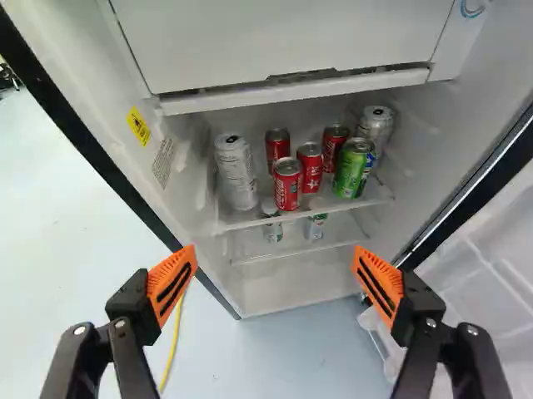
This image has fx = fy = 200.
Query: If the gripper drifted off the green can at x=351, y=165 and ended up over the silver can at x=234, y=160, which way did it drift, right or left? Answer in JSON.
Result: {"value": "left"}
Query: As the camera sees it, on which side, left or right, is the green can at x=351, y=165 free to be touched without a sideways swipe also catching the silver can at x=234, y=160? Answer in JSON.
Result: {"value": "right"}
